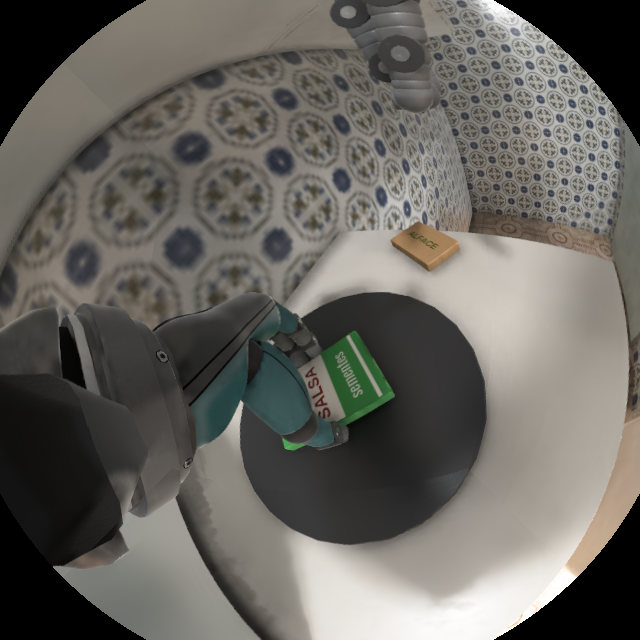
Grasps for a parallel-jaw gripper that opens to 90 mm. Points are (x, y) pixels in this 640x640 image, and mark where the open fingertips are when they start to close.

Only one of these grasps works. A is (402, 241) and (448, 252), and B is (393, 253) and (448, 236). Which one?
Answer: B

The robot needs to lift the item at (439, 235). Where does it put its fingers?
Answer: [[399, 261], [442, 230]]

